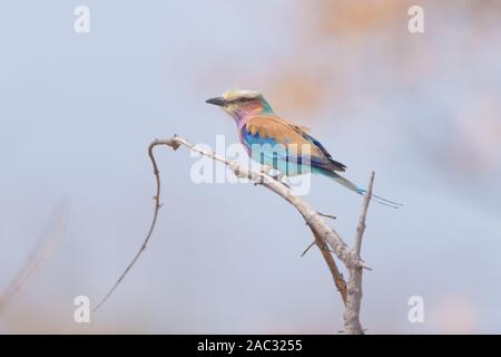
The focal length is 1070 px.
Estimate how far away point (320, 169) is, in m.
1.512
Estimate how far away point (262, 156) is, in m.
1.644
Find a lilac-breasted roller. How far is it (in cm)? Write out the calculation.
Pixel: (280, 140)
Endpoints: (217, 97), (398, 204)
Size in pixels = √((398 − 217)² + (204 − 97)²) = 210 px
Actual size ≈ 32.0 cm
Distance = focal length × actual size ÷ size in pixels = 1070 × 32.0 ÷ 210 = 163.0 cm
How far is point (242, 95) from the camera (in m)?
1.638
